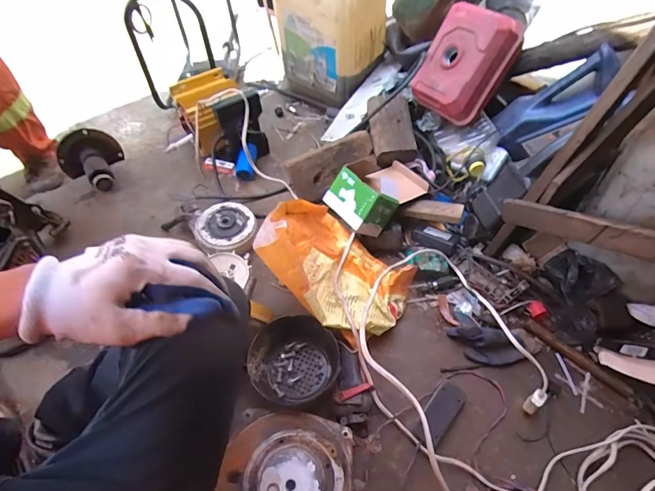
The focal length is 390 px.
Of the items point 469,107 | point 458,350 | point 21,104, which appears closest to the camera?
point 458,350

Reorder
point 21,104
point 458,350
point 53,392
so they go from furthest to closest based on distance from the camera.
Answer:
point 21,104 > point 458,350 > point 53,392

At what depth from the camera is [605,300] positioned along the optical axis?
81.4 cm

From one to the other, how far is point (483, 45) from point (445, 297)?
57.0 cm

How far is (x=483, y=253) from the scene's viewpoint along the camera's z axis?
92.9 centimetres

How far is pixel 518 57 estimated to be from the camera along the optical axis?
940mm

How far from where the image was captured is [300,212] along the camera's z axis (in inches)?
33.20

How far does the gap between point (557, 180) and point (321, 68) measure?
72.5 cm

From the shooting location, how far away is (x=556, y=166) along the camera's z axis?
2.278 feet

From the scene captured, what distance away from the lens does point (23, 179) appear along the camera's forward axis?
137.2 centimetres

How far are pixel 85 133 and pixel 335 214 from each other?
0.813 m

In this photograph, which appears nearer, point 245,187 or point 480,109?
point 480,109

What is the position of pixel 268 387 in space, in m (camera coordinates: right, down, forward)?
(-0.119, 0.291, 0.779)

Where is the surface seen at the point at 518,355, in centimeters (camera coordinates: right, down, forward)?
(41.0, 23.6, 81.0)

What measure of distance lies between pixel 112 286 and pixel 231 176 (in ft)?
2.957

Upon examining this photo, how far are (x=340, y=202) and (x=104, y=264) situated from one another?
662 mm

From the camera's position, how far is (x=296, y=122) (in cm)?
127.4

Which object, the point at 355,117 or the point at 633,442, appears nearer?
the point at 633,442

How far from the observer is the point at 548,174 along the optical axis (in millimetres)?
712

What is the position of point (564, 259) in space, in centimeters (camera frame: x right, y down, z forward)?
(51.4, 3.1, 83.1)

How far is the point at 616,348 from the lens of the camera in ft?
2.560

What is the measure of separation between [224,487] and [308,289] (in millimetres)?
366
